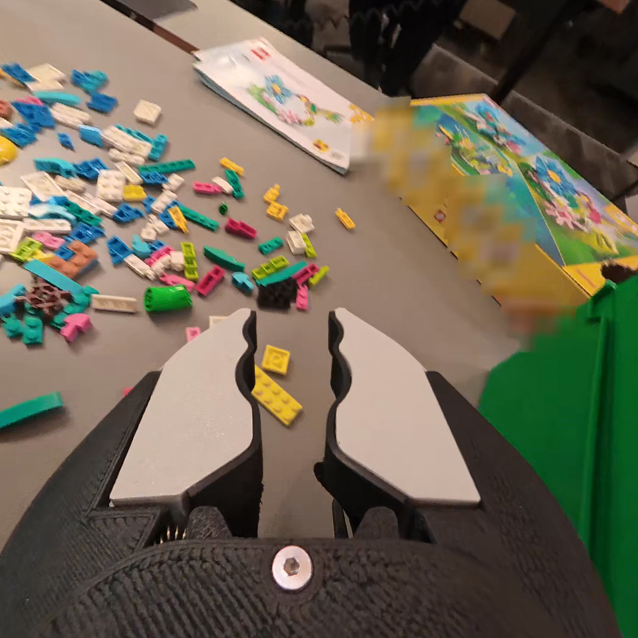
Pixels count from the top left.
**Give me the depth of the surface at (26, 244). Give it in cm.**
Around 20.0 cm

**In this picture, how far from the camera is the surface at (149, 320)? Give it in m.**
Around 0.207 m

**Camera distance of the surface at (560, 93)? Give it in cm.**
Around 313.2 cm

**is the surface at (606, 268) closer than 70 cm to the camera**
Yes

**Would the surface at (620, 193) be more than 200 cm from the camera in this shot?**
Yes

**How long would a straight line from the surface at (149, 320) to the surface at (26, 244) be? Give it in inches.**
Around 3.5 in

